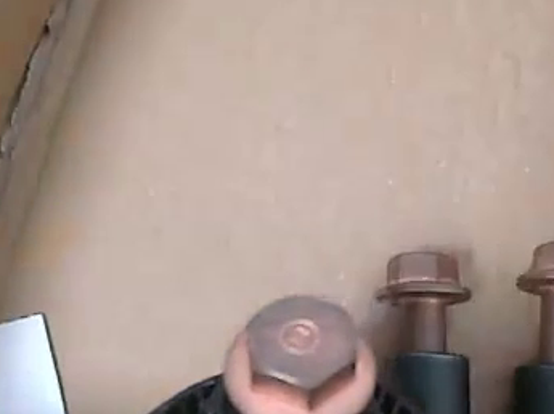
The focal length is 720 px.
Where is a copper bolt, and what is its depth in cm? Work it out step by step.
Location: (424, 288)
Edge pixels: (423, 251), (423, 350)
Size in pixels = 350 - 251 = 99 px
Real size ≈ 2.2 cm
Distance = focal length · real size / size in pixels = 720 · 2.2 / 99 = 16.0 cm
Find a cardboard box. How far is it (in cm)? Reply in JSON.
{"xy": [135, 113], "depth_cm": 17.5}
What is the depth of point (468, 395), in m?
0.154
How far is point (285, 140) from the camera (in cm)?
17.7
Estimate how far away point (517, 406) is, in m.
0.158
